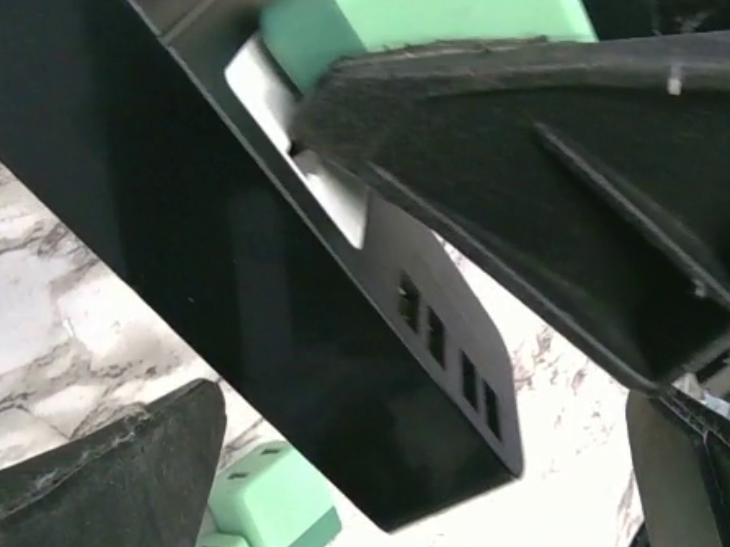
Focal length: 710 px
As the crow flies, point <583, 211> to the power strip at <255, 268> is 5.4 cm.
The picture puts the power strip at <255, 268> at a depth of 11.0 cm.
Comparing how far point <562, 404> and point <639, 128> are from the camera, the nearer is point <639, 128>.
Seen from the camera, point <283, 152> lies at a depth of 10.9 cm.
